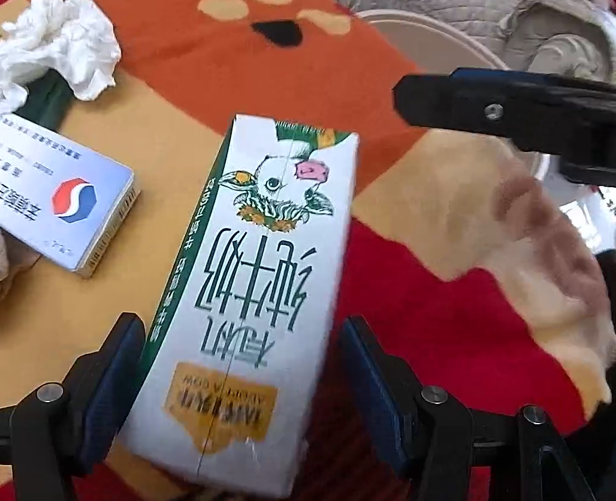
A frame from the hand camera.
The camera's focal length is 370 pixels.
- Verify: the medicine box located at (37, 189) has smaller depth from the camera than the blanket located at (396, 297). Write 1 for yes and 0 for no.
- 1
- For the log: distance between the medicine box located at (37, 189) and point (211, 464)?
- approx. 117 millimetres
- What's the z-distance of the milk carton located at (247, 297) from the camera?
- approx. 104 millimetres
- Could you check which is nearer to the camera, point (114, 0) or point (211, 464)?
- point (211, 464)
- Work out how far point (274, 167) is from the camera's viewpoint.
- approx. 122 millimetres
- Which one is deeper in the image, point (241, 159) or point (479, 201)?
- point (479, 201)
